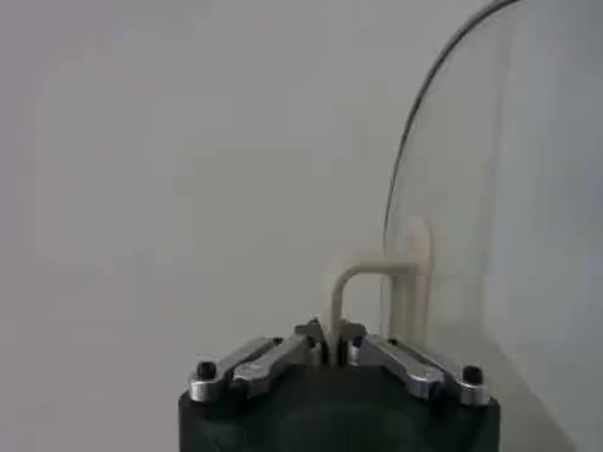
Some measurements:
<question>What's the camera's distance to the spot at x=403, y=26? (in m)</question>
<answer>Roughly 0.459 metres from the viewpoint.</answer>
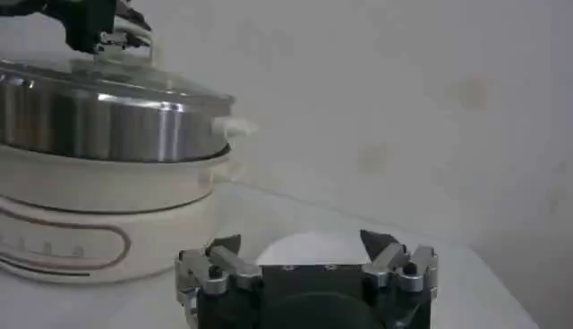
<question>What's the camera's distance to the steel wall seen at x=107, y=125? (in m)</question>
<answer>Roughly 0.269 metres from the viewpoint.</answer>
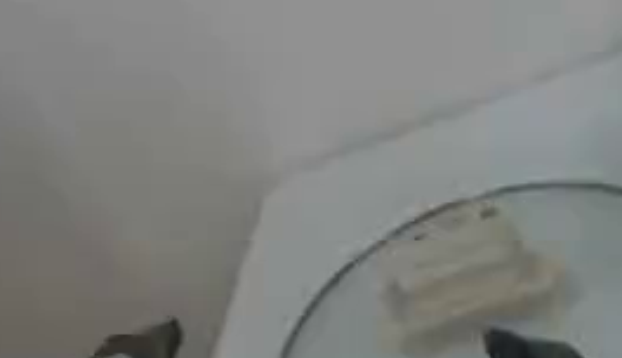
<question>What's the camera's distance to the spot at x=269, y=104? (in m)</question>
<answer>Roughly 0.783 metres from the viewpoint.</answer>
